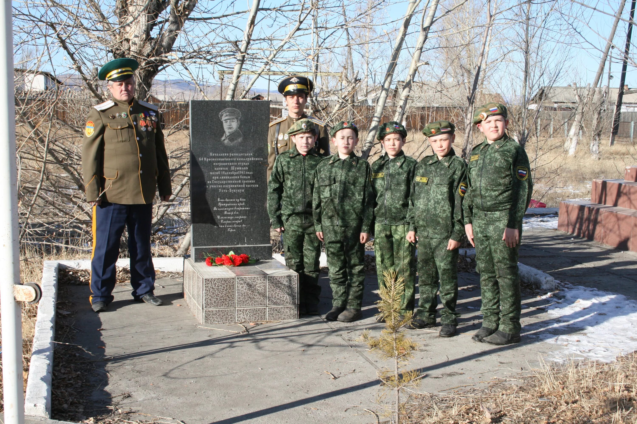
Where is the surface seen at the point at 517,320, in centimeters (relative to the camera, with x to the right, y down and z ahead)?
(155, 84, 444)

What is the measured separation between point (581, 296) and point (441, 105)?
5575 millimetres

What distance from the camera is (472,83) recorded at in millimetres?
9703

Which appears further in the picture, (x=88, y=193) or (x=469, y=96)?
(x=469, y=96)

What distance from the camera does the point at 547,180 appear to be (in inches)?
729

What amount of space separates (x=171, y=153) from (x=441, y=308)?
4.49 m

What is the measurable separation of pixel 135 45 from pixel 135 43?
0.02 meters

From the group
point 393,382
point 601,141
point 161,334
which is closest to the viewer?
point 393,382

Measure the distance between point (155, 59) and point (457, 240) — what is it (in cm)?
438

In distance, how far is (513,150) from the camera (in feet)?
14.2

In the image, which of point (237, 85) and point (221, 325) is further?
point (237, 85)

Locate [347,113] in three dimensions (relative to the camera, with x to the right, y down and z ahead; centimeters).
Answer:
(41, -136, 789)

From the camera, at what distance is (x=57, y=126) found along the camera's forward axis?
6699 mm

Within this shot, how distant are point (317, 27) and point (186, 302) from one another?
333cm

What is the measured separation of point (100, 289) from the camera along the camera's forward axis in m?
5.12

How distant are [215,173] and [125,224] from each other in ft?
3.15

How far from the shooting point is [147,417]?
3.06 metres

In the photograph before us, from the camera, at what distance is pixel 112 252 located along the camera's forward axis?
16.9 ft

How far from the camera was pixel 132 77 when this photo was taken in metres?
5.24

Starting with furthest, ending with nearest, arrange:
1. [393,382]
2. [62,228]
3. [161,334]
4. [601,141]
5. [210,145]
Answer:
[601,141], [62,228], [210,145], [161,334], [393,382]

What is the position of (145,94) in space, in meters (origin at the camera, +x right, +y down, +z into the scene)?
(-2.25, -1.54, 7.43)

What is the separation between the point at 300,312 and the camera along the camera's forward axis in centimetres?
518

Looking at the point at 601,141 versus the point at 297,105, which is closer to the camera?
the point at 297,105
